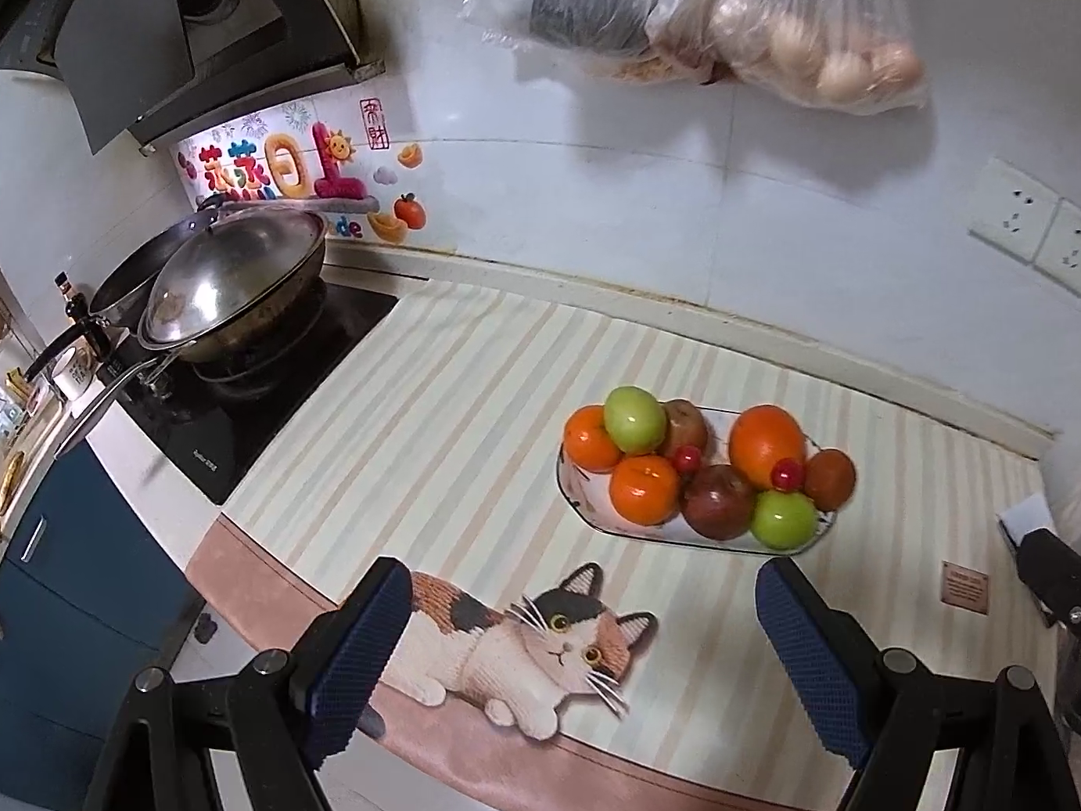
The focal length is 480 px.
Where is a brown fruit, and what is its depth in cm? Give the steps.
Pixel: (719, 502)
Edges: (709, 537), (728, 465)
Span in pixels = √((728 - 709)² + (537 - 465)²) = 74 px
True span ≈ 6.5 cm
Distance = focal length × true span / span in pixels = 480 × 6.5 / 74 = 42.2 cm
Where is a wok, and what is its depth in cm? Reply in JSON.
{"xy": [228, 286], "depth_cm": 45.5}
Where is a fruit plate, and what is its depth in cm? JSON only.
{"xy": [584, 491], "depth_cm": 45.4}
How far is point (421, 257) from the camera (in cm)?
68.7
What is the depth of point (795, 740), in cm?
30.7
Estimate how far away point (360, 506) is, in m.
0.463
